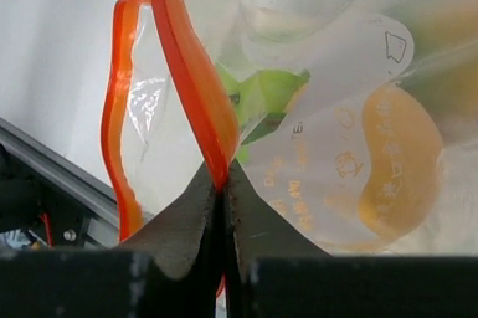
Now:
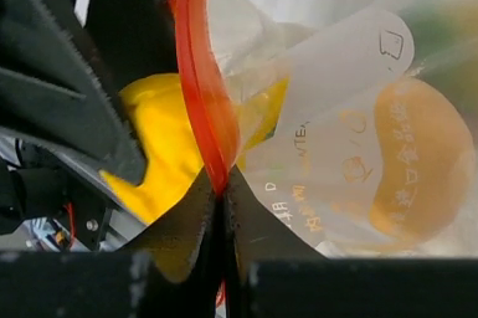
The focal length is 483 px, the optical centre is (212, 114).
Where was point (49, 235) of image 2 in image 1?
[24, 245]
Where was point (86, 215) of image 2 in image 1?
[63, 225]
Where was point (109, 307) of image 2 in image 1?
on the gripper
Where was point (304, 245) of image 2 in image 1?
on the gripper
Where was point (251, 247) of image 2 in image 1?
on the gripper
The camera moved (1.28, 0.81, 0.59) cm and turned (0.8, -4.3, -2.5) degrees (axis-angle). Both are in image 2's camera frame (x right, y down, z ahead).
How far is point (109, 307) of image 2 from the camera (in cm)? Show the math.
In image 1: it moves with the camera, so can't triangulate
Depth ≈ 3.2 cm
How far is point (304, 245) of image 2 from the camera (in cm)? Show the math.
In image 1: it moves with the camera, so can't triangulate
Depth ≈ 8.3 cm
